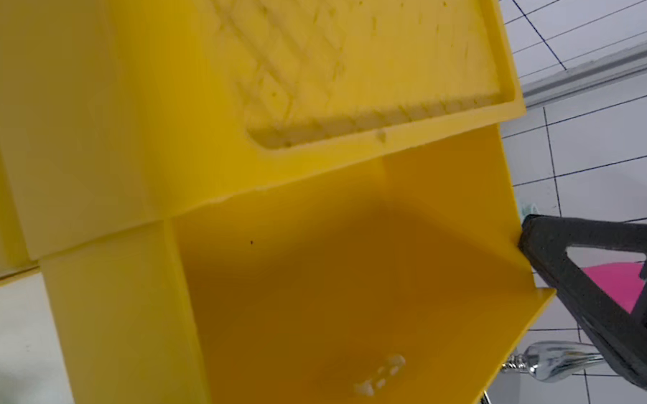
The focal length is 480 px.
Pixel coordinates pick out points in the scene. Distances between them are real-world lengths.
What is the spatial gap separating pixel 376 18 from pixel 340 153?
48 mm

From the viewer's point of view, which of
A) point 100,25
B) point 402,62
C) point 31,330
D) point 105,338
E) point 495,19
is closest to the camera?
point 100,25

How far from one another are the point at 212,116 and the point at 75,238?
0.127 ft

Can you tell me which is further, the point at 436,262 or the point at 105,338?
the point at 436,262

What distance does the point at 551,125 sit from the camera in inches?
32.90

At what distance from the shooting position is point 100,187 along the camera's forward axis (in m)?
0.079

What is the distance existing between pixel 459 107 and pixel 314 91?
0.259 ft

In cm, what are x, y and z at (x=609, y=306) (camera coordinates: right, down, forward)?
(11.0, 3.9, 21.8)

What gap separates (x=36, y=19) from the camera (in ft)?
0.268

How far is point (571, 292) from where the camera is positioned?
0.221 meters

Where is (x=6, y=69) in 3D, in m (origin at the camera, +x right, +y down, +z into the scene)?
(-0.066, -0.026, 0.091)

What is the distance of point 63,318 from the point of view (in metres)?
0.100

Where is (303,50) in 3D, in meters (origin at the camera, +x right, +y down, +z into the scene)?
(-0.005, -0.029, 0.102)

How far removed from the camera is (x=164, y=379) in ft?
0.274

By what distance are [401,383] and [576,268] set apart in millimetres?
95

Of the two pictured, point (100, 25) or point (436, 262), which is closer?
point (100, 25)

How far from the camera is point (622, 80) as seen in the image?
791mm

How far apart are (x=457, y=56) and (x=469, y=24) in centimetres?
2.4

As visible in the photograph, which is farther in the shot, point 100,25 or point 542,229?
point 542,229

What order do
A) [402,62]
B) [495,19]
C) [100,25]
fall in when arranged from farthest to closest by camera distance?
1. [495,19]
2. [402,62]
3. [100,25]

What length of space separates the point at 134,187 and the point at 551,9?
0.697 meters

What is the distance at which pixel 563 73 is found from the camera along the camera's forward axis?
31.93 inches

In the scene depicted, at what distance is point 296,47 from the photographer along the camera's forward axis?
0.100 metres
